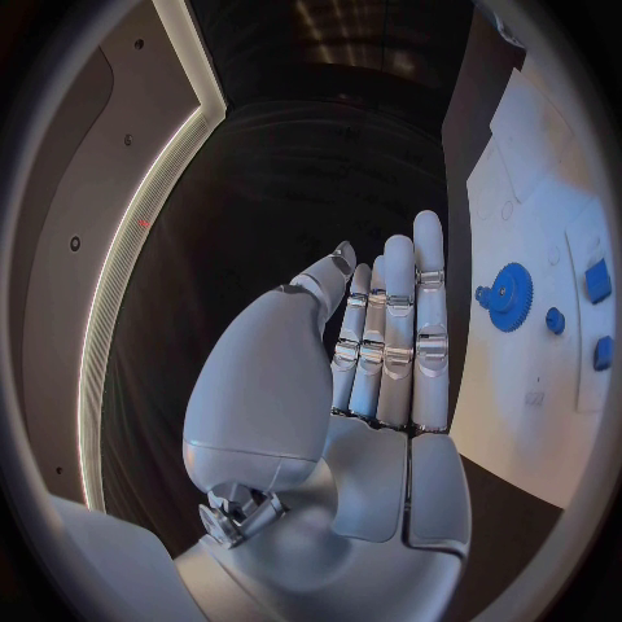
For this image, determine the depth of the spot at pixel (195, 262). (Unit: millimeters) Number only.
704
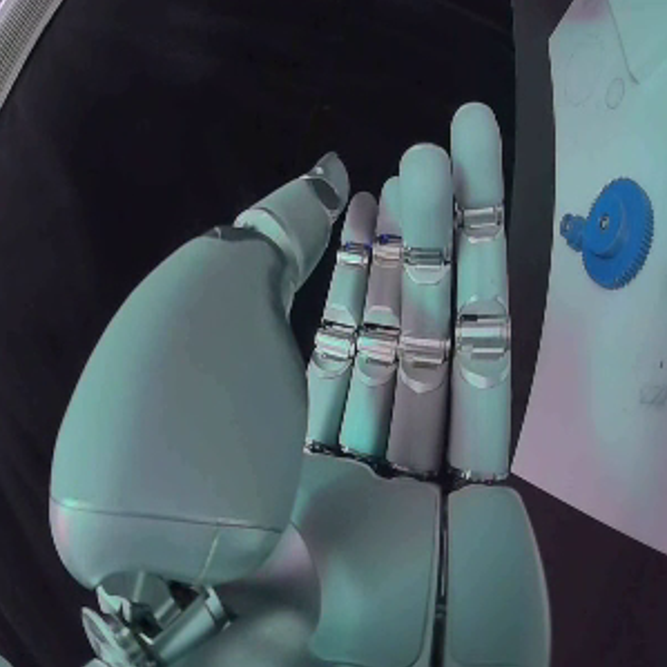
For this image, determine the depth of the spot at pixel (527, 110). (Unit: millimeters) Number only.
321
